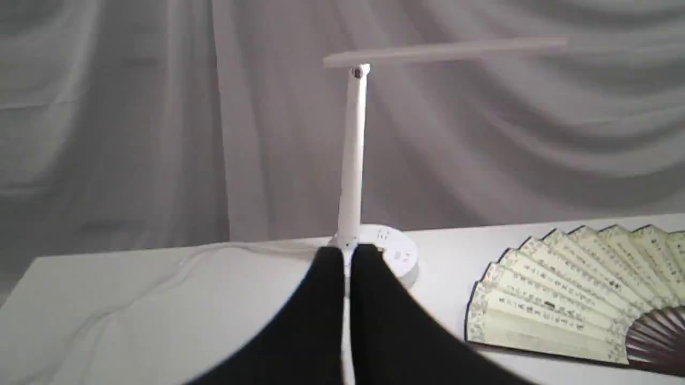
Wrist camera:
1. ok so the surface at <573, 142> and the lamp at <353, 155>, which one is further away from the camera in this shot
surface at <573, 142>
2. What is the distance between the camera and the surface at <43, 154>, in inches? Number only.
59.1
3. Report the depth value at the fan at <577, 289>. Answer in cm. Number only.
70.5
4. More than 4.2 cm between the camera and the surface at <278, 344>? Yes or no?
Yes
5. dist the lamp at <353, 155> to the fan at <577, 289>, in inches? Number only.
15.1
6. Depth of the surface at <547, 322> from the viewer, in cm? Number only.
65.1
